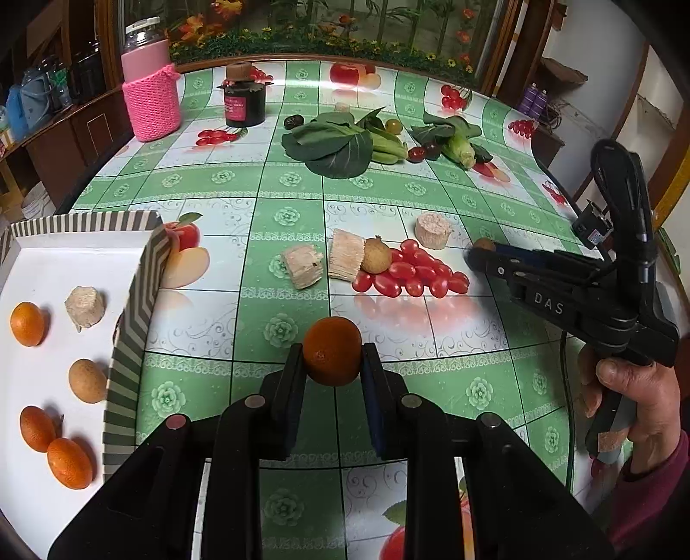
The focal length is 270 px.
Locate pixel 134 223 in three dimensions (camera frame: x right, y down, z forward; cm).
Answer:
(-14.2, -4.2, 14.9)

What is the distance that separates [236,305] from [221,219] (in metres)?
0.082

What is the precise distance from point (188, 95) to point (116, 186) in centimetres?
26.9

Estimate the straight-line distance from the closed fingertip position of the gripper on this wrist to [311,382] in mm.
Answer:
26

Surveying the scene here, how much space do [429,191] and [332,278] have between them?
15.9 cm

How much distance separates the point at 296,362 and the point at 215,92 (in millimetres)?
486

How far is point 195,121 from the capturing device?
30.8 centimetres

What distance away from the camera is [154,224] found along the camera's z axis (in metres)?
0.152

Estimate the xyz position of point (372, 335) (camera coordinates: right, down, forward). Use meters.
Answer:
(0.025, 0.033, 0.160)

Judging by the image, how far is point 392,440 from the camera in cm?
6.7

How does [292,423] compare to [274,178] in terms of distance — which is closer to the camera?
[292,423]

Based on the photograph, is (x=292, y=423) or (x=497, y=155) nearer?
(x=292, y=423)

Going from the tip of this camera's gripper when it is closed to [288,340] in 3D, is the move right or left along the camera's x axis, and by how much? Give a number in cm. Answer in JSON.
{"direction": "left", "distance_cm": 2.5}

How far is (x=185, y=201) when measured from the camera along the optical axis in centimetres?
20.6

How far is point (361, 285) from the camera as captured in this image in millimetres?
180

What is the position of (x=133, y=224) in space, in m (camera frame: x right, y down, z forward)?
(-0.143, -0.042, 0.150)

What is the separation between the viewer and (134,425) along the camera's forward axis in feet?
0.337

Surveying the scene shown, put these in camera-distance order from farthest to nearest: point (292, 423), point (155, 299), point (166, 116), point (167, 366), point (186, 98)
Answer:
point (186, 98), point (166, 116), point (155, 299), point (167, 366), point (292, 423)

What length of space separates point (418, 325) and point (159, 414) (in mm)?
170

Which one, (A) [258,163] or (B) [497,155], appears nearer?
(A) [258,163]

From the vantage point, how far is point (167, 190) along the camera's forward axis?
0.213m

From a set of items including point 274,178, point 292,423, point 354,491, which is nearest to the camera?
point 292,423

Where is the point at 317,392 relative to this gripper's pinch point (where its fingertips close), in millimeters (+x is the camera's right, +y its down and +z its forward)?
(-8, 26, 7)

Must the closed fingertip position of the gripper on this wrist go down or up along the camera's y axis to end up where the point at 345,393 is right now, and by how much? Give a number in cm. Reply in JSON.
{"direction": "down", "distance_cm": 2.7}

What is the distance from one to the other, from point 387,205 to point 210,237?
0.154 meters

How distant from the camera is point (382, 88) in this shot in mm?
375

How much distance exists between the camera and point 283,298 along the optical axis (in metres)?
0.167
